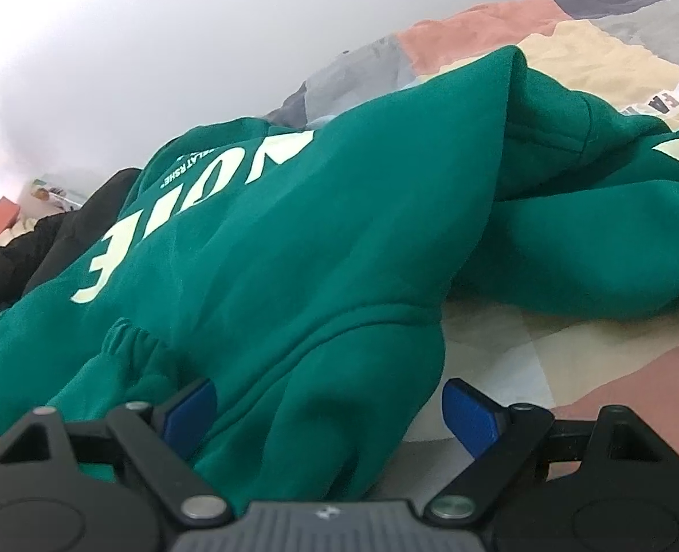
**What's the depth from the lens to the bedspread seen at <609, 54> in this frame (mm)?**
about 312 mm

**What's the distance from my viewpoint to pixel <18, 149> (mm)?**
about 1569 mm

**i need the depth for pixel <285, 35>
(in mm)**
about 1501 mm

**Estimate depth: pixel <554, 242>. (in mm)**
about 161 mm

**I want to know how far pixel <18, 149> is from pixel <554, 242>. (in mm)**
about 2256 mm

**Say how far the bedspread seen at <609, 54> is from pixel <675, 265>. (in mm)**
about 306 mm

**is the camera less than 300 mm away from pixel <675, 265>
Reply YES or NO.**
YES

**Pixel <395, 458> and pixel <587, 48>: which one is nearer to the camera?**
pixel <395, 458>

